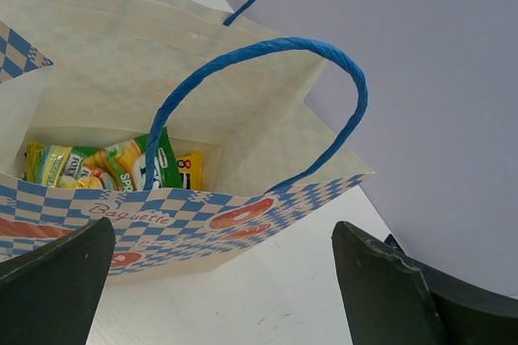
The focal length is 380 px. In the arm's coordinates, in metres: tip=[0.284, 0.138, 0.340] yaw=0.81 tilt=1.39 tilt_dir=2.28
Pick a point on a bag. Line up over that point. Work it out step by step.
Bag: at (107, 57)
Where the gripper would land: (76, 325)
Gap right in the image ≈ -0.045 m, after correcting for the viewing angle (in raw pixels, the point is right of the landing spot)
Gap up in the image ≈ 0.171 m
Image right, in the arm's axes = (cos(yaw), sin(yaw)) = (cos(0.81), sin(0.81)) = (0.689, 0.724)
Image up, in the arm's axes = (-sin(yaw), cos(yaw)) = (-0.724, 0.689)
Move = gap right * image right + gap up * image up = -0.045 * (0.689, 0.724) + 0.171 * (-0.724, 0.689) = (-0.155, 0.085) m
Goal = tip + move = (0.284, 0.138) + (-0.155, 0.085) = (0.129, 0.223) m
Length of the move = sqrt((-0.155)^2 + 0.085^2) = 0.177 m
Lined up already (within 0.02 m)? 0.177 >= 0.02, so no
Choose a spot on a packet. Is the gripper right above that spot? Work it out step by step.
Packet: at (192, 162)
Where the gripper would land: (76, 325)
Gap right in the image ≈ 0.097 m
Gap up in the image ≈ 0.203 m
Image right, in the arm's axes = (cos(yaw), sin(yaw)) = (cos(0.81), sin(0.81)) = (0.689, 0.724)
Image up, in the arm's axes = (-sin(yaw), cos(yaw)) = (-0.724, 0.689)
Move = gap right * image right + gap up * image up = 0.097 * (0.689, 0.724) + 0.203 * (-0.724, 0.689) = (-0.080, 0.210) m
Goal = tip + move = (0.284, 0.138) + (-0.080, 0.210) = (0.204, 0.348) m
Length of the move = sqrt((-0.080)^2 + 0.210^2) = 0.225 m
Lined up (within 0.02 m)? 0.225 >= 0.02, so no
